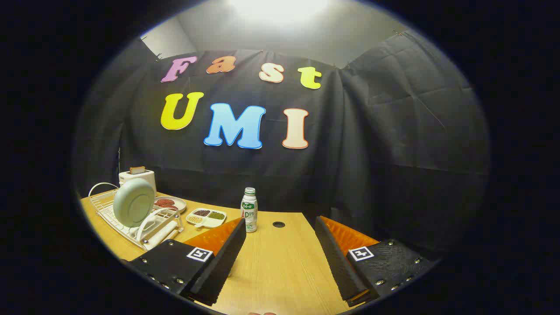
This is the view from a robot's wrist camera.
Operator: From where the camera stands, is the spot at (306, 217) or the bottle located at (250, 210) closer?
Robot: The closer one is the bottle located at (250, 210).
